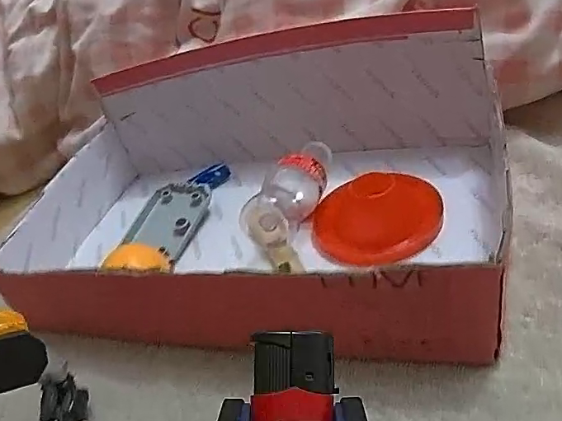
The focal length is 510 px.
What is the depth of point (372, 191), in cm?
27.3
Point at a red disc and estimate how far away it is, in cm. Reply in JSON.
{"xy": [379, 219], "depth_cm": 25.8}
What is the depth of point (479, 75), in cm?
26.1
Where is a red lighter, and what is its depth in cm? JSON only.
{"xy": [292, 364], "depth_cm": 12.1}
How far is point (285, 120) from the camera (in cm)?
32.8
